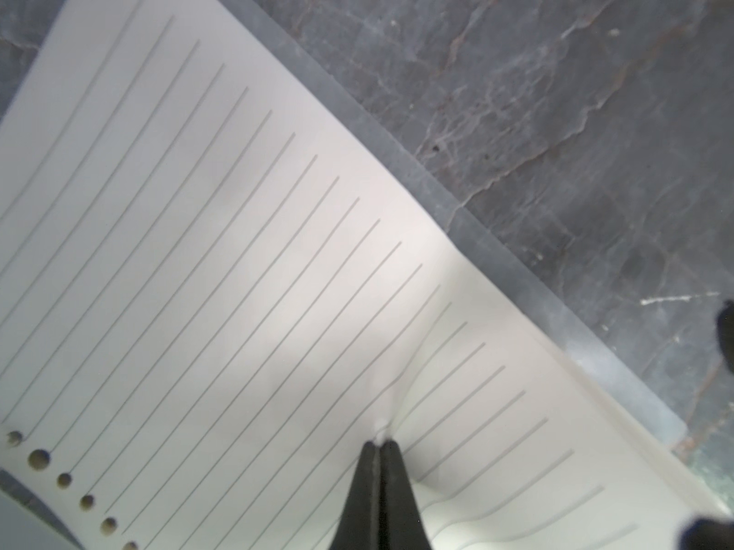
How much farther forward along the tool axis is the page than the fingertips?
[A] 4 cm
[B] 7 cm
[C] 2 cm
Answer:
C
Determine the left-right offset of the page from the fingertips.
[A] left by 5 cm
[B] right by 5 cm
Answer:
A
